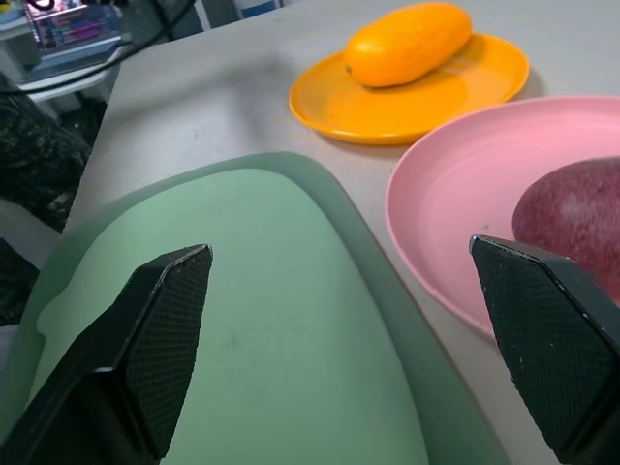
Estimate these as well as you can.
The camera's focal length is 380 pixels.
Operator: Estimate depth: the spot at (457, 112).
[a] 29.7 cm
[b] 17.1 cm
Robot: [a]
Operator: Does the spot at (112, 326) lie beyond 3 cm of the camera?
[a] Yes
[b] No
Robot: [a]
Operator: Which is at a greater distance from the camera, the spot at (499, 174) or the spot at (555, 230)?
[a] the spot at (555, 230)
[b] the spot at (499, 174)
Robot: [b]
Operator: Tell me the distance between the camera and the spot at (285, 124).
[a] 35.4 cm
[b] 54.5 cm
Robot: [a]
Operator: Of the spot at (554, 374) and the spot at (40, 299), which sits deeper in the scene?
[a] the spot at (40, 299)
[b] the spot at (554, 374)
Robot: [a]
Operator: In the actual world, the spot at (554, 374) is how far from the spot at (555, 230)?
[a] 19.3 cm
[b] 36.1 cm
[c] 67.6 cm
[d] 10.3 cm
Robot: [d]
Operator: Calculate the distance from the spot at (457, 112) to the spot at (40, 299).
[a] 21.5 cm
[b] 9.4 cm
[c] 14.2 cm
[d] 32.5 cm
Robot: [d]
